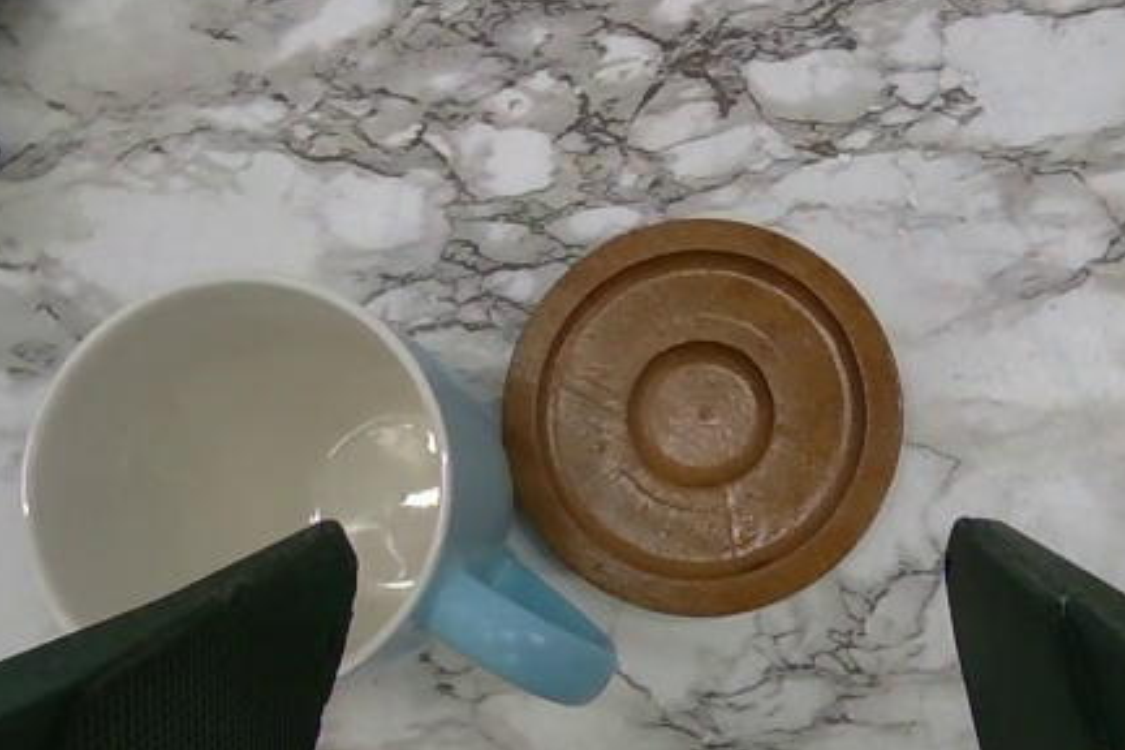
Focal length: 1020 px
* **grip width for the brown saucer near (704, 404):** 0.109 m
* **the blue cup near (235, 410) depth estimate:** 0.240 m
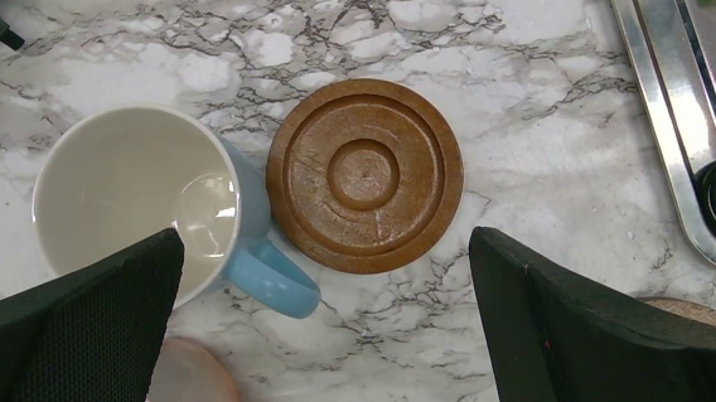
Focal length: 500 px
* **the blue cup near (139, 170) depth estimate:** 0.241 m
